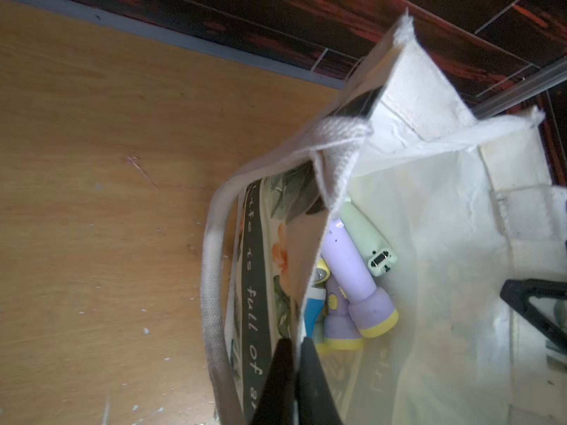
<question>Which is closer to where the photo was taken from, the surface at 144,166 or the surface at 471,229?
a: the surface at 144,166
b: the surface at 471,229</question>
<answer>b</answer>
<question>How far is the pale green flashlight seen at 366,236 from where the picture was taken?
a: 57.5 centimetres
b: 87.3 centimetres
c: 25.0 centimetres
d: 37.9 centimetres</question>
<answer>c</answer>
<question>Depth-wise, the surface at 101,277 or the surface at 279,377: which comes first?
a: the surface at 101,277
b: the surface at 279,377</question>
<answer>b</answer>
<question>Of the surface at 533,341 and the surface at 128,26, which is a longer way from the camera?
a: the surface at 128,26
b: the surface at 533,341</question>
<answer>a</answer>
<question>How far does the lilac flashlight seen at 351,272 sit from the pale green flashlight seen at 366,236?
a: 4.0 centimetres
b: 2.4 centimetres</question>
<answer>a</answer>
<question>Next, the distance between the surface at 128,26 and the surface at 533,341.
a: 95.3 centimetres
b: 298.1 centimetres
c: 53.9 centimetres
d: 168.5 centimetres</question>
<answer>c</answer>
